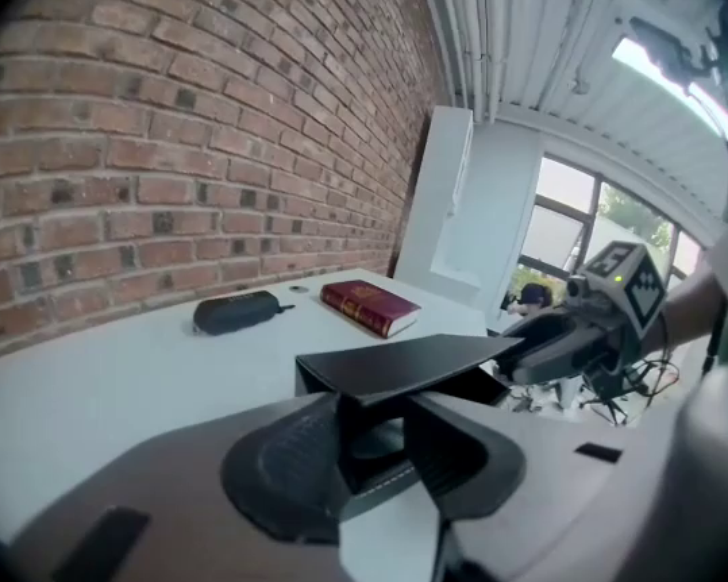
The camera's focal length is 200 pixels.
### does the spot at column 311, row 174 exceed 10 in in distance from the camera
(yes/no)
Yes.

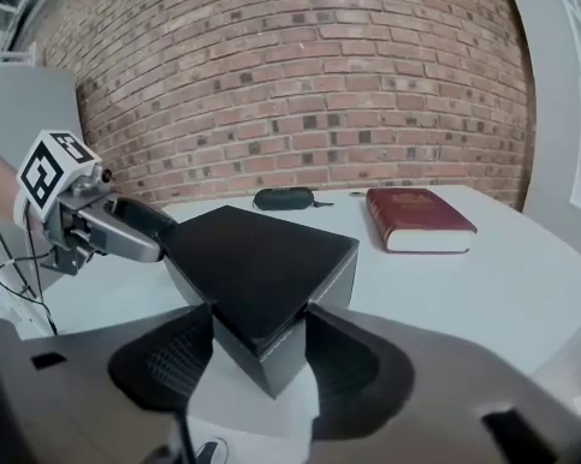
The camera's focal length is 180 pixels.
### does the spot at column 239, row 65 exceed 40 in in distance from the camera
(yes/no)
No.

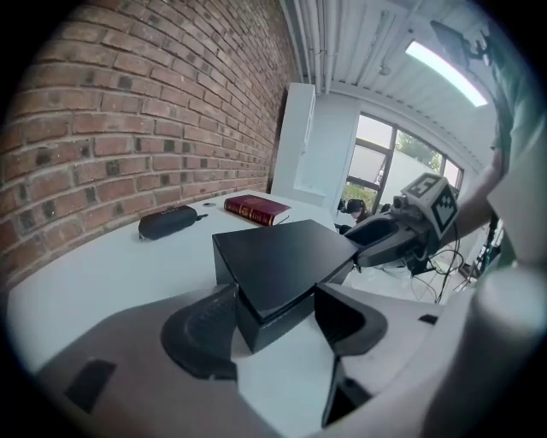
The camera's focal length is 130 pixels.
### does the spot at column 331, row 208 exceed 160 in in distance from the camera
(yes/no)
No.

